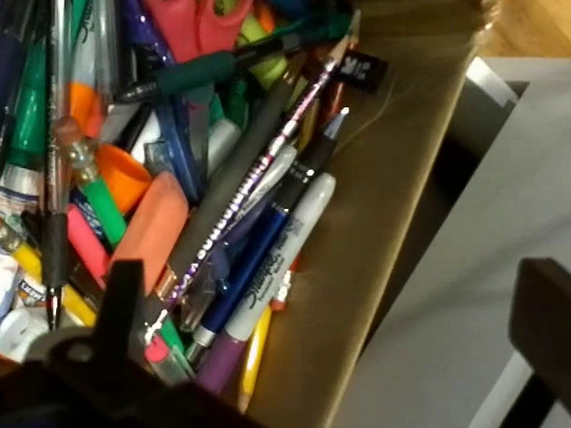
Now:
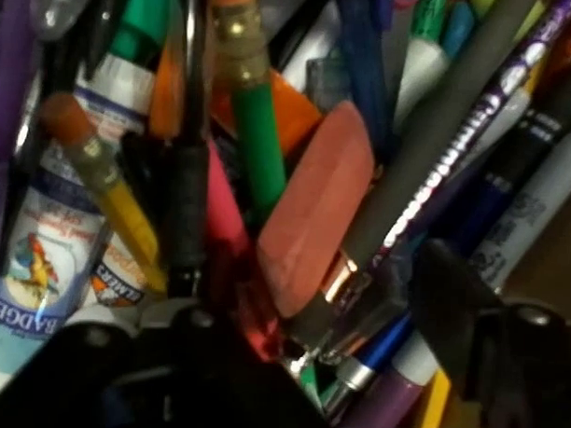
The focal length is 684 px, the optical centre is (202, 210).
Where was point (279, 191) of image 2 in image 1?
[121, 234]
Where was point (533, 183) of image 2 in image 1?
[296, 209]
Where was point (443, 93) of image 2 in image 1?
[233, 157]
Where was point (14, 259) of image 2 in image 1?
out of view
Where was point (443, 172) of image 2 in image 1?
[234, 208]
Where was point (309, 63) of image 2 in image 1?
[145, 146]
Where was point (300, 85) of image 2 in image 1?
[141, 159]
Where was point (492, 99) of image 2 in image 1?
[263, 159]
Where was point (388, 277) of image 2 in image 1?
[202, 277]
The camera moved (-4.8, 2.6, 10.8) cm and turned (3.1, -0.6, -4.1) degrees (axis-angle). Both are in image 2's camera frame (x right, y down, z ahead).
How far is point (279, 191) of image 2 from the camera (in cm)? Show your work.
Match in image 1: (121, 234)
Lens distortion: small
Corrected for the turn = (121, 234) rotated by (-3.1, 0.6, 4.1) degrees = (125, 265)
Shift in x = 125 - 279 = -154 px
Pixels from centre = 125 - 202 = -77 px
Depth = (focal length × move right - pixels from centre × move ahead) / shift = (684 × (-4.8) - (-77) × 10.8) / (-154) = (-3283.2 - (-831.6)) / (-154) = -2451.6 / (-154) = 15.9 cm
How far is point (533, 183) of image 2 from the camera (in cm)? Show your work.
Match in image 1: (296, 209)
Lens distortion: small
Corrected for the turn = (296, 209) rotated by (-3.1, 0.6, 4.1) degrees = (302, 253)
Shift in x = 302 - 533 = -231 px
Pixels from centre = 302 - 202 = 100 px
Depth = (focal length × move right - pixels from centre × move ahead) / shift = (684 × (-4.8) - 100 × 10.8) / (-231) = (-3283.2 - 1080) / (-231) = -4363.2 / (-231) = 18.9 cm
